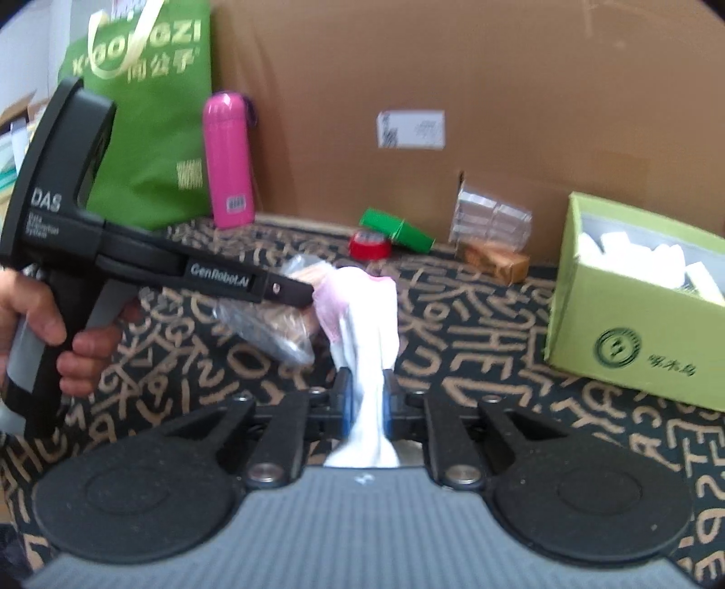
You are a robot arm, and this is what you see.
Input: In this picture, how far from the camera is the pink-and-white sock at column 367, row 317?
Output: 15.0 centimetres from the camera.
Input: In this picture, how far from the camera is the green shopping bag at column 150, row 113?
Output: 38.3 centimetres from the camera.
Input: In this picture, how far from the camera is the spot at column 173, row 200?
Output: 46.8 centimetres from the camera.
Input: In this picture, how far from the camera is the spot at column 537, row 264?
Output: 34.7 centimetres from the camera.
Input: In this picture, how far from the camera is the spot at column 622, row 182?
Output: 25.7 centimetres from the camera.
